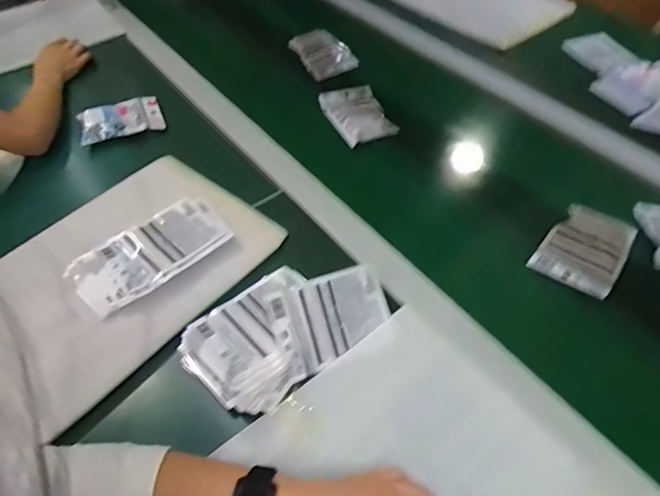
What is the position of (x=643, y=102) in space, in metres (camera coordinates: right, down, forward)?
(0.556, -0.258, 0.815)

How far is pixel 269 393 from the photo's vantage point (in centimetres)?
48.8

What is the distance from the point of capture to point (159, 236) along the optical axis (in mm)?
608

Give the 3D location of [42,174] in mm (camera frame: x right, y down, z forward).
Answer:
(-477, -122, 771)

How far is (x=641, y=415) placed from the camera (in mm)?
699

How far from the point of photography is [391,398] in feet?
1.65

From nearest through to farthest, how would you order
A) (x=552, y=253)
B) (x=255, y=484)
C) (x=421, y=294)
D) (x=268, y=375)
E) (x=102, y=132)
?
(x=255, y=484) → (x=268, y=375) → (x=421, y=294) → (x=552, y=253) → (x=102, y=132)

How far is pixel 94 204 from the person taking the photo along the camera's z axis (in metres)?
0.65

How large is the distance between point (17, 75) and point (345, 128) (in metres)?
0.69

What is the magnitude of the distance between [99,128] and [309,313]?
18.87 inches

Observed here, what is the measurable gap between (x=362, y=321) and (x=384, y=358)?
4.7 cm

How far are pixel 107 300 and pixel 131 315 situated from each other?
0.117 ft

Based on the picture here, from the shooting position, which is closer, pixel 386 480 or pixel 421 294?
pixel 386 480

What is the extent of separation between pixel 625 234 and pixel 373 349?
0.39m

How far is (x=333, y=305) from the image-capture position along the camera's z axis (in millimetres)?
527

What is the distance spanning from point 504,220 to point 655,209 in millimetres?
207

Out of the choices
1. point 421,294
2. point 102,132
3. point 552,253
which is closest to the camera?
point 421,294

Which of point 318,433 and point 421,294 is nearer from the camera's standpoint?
point 318,433

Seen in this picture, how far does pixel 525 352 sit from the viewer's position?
2.555ft

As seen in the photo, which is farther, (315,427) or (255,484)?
(315,427)

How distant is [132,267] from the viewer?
571 millimetres

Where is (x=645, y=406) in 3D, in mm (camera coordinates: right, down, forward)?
(478, 240, 700)

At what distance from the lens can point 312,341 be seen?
50.7 cm
